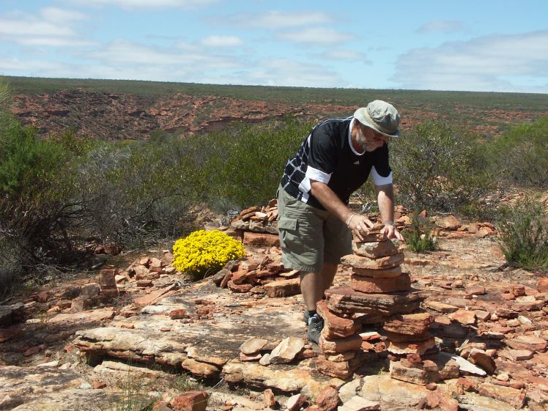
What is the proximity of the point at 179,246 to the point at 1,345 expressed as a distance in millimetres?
2586

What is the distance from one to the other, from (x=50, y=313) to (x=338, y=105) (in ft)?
156

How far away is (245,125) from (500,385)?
484 inches

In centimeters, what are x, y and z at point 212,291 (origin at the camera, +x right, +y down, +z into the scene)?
(-70, 97, 647)

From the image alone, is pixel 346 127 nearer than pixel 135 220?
Yes

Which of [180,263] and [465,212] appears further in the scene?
[465,212]

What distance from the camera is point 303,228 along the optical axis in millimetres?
4294

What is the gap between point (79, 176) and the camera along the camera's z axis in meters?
11.1

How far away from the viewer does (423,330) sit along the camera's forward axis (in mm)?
3788

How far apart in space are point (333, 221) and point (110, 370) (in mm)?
2108

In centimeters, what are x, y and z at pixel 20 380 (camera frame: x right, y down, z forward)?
(-184, 127, 417)

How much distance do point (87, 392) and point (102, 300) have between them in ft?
10.4

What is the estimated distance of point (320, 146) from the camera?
400 cm

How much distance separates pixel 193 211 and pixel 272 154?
2365mm

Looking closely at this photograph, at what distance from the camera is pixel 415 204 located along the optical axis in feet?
36.2

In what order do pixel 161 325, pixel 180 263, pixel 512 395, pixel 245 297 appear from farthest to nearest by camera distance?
pixel 180 263 → pixel 245 297 → pixel 161 325 → pixel 512 395

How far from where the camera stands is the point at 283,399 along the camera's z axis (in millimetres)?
3765

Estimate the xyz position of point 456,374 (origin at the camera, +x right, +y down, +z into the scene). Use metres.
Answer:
(1.22, 1.13, 3.80)

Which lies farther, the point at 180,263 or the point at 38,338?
the point at 180,263

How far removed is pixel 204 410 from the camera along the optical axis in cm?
366

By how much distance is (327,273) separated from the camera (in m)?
4.65

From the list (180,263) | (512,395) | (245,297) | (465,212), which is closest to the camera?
(512,395)

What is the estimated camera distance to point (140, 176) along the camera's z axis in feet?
39.6
